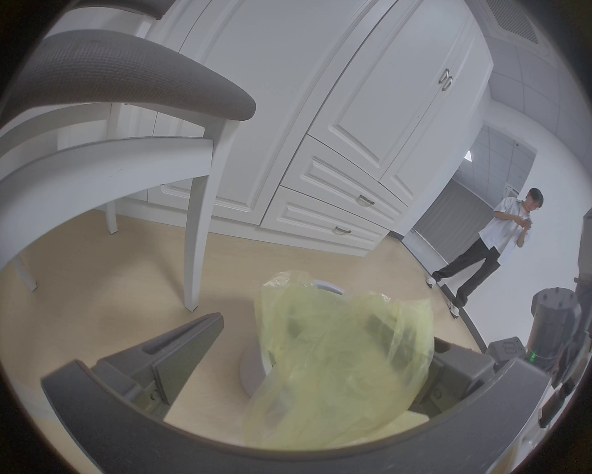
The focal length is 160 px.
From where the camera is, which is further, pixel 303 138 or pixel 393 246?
pixel 393 246

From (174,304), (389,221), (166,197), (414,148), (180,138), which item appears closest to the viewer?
(180,138)

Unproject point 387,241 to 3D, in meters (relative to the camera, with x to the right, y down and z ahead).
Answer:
(1.120, 0.046, 1.794)

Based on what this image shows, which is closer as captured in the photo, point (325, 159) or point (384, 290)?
point (325, 159)

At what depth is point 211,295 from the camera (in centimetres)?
39.2

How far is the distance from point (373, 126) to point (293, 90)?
303 millimetres

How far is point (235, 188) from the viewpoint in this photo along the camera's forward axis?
47.3 cm

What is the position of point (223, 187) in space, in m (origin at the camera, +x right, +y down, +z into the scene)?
(-0.226, -0.156, 0.460)

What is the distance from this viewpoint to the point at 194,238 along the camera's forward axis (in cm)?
20.9

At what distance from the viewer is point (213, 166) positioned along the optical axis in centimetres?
15.6

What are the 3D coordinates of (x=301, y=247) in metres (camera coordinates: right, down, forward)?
(0.024, 0.050, 0.779)

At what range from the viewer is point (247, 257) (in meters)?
0.566

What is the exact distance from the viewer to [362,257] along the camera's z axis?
41.64 inches

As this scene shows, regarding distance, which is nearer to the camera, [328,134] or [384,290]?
[328,134]

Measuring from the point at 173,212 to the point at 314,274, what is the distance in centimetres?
58.9

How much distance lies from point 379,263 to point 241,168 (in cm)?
113.9

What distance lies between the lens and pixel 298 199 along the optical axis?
57.4cm

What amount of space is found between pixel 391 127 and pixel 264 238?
0.664 metres

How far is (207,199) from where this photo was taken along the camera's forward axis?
7.18 inches

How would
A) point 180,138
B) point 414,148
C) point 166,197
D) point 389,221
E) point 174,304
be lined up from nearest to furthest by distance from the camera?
1. point 180,138
2. point 174,304
3. point 166,197
4. point 414,148
5. point 389,221

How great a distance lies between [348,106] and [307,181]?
0.916ft

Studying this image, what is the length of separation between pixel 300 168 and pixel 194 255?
0.405m

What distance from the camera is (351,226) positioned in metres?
0.775
